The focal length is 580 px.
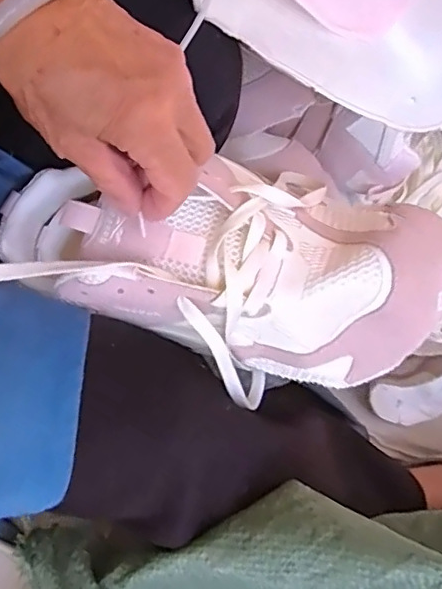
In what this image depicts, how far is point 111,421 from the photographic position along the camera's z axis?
0.353 meters

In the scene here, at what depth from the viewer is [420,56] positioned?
38.1 cm

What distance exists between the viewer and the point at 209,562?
35.0 cm

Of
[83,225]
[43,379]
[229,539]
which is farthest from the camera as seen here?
[229,539]

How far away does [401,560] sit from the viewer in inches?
12.23

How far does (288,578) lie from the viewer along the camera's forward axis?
337 millimetres

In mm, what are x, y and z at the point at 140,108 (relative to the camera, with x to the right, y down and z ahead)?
(-32, -75, 218)

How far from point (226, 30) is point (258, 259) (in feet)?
0.432

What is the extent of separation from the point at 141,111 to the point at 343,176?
13.16 inches

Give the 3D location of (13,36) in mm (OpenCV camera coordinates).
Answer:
(-83, -103, 208)

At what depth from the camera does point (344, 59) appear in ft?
1.179

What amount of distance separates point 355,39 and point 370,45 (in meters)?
0.012

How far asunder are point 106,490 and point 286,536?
0.101 metres

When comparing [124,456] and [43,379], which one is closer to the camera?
[43,379]

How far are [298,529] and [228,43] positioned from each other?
10.58 inches

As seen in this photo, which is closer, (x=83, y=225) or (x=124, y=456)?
(x=83, y=225)

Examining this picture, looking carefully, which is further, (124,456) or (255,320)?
(124,456)

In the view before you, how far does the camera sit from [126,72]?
21.7 centimetres

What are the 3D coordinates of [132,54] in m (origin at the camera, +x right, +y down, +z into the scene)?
(-0.037, -0.100, 0.225)

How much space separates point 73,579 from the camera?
382mm

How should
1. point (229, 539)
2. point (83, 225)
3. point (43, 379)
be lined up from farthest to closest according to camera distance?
point (229, 539) > point (83, 225) > point (43, 379)

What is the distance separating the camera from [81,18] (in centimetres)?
21.7
